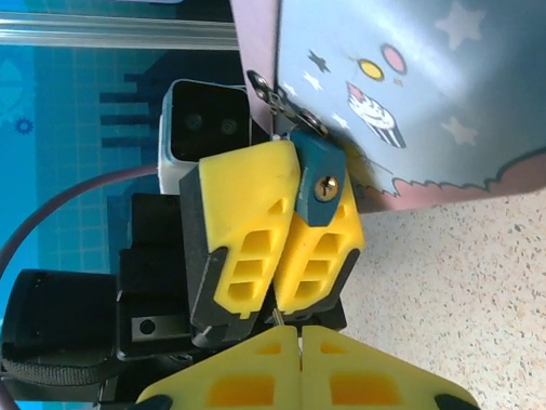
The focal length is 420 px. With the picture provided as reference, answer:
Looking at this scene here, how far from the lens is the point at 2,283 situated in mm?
710

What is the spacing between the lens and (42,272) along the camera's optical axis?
0.767ft

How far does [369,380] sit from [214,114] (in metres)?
0.169

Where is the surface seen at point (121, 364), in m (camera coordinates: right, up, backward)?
(-0.083, -0.088, -0.240)

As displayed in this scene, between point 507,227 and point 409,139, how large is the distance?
189 millimetres

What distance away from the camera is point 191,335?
6.71 inches

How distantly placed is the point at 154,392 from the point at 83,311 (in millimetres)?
179

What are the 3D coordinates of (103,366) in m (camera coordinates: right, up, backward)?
(-0.089, -0.085, -0.229)

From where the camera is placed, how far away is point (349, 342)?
8.2cm

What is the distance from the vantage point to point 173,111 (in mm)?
207

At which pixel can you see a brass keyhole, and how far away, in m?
(318, 186), 0.125 m

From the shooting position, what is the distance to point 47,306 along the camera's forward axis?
22.0 centimetres

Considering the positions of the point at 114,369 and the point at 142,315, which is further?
the point at 114,369

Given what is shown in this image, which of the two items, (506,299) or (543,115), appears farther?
(506,299)

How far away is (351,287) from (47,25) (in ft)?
2.301

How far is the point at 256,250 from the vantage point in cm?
13.9

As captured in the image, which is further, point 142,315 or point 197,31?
point 197,31

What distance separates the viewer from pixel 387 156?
0.345 feet
